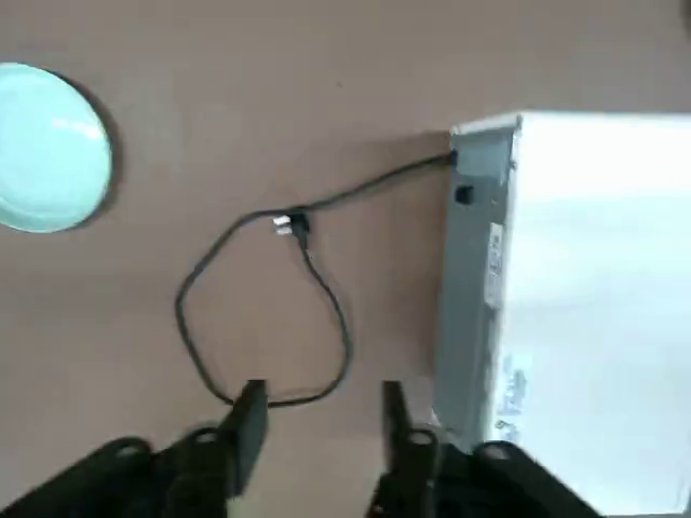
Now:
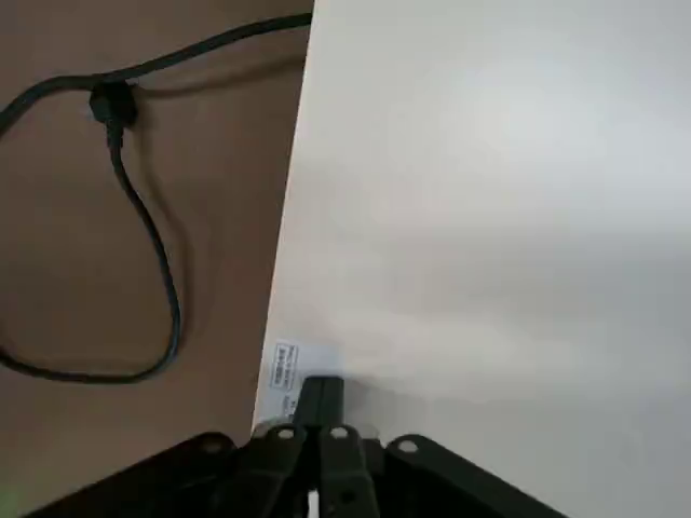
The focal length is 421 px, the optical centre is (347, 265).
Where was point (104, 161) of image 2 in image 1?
[289, 257]
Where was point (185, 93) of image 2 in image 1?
[342, 208]
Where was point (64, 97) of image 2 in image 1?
[261, 220]
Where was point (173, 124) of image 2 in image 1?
[335, 228]
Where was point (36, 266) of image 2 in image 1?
[243, 332]
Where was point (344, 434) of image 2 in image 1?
on the gripper
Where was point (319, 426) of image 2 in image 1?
on the gripper
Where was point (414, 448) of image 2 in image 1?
on the gripper
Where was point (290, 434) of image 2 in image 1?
on the gripper
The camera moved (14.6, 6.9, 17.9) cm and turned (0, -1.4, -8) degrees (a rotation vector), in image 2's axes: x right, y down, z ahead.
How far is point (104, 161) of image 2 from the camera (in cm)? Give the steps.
Match in image 1: (289, 257)
Lens distortion: small
With the camera's turn undone = (289, 257) rotated by (0, 1.4, 8) degrees = (301, 250)
Parallax in x = 301 - 104 = 197 px
Pixels from centre = 301 - 347 = -46 px
Depth = (focal length * move right - pixels from centre * move ahead) / parallax = (421 * 14.6 - (-46) * 17.9) / 197 = (6146.6 - (-823.4)) / 197 = 6970 / 197 = 35.4 cm
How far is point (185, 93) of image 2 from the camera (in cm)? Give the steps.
Match in image 1: (342, 208)
Lens distortion: small
With the camera's turn undone = (342, 208) rotated by (0, 1.4, 8) degrees = (360, 209)
Parallax in x = 360 - 185 = 175 px
Pixels from centre = 360 - 347 = 13 px
Depth = (focal length * move right - pixels from centre * move ahead) / parallax = (421 * 14.6 - 13 * 17.9) / 175 = (6146.6 - 232.7) / 175 = 5913.9 / 175 = 33.8 cm
